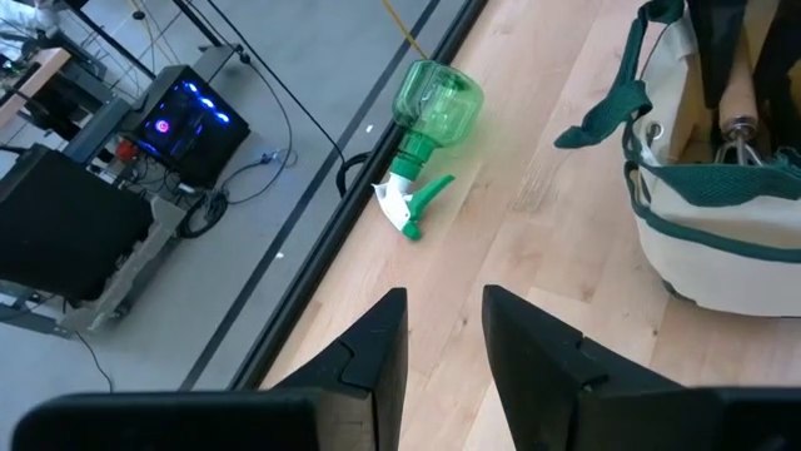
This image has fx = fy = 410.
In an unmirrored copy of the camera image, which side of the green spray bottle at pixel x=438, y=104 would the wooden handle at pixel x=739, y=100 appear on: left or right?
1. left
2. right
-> 2
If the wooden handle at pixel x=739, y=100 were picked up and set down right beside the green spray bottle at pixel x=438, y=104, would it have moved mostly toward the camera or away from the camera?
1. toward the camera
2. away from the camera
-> 2
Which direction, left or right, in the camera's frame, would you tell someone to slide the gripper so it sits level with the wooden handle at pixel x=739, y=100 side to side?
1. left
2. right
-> 2
